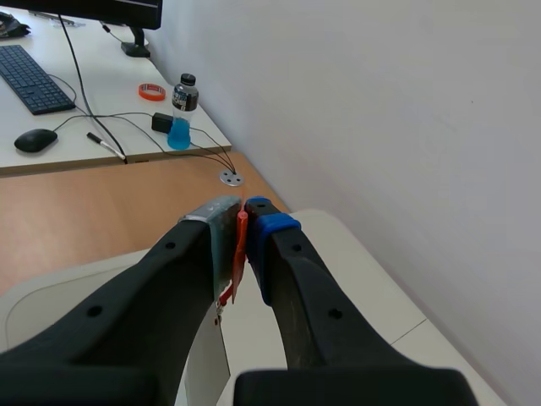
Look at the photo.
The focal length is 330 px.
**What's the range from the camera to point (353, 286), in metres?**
About 0.541 m.

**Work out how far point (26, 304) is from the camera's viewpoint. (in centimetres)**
About 36.6 cm.

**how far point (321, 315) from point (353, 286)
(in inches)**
About 19.9 in.

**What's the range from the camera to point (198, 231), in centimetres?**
About 9.7 cm.

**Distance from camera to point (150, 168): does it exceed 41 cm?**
Yep.

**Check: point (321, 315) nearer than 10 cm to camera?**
Yep.

